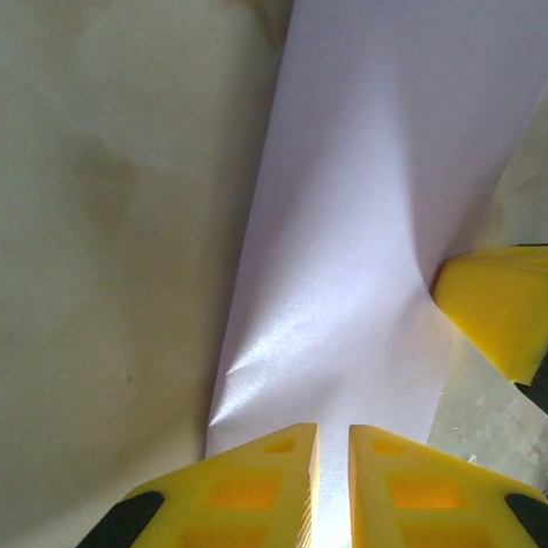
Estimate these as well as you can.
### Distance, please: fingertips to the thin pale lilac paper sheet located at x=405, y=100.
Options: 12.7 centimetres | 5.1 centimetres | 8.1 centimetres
8.1 centimetres

